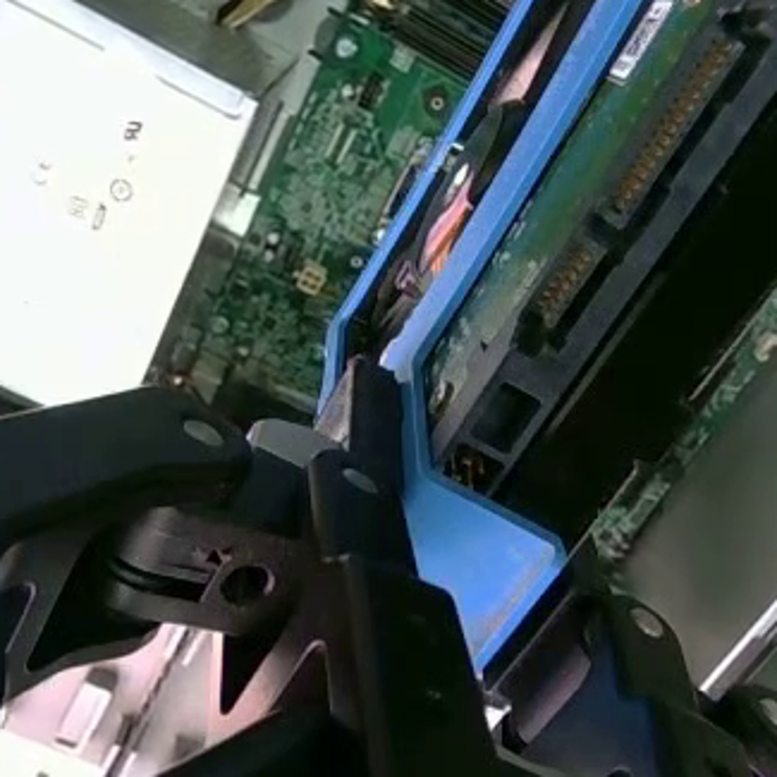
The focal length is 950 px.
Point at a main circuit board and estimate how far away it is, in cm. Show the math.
Pixel: (352, 154)
Edge pixels: (242, 381), (405, 48)
Size in pixels = √((405 − 242)² + (381 − 48)²) = 371 px
Actual size ≈ 16.1 cm
Depth = focal length × actual size / size in pixels = 950 × 16.1 / 371 = 41.2 cm
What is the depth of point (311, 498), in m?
0.111
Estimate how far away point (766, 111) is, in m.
0.116
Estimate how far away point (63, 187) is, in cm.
27.3
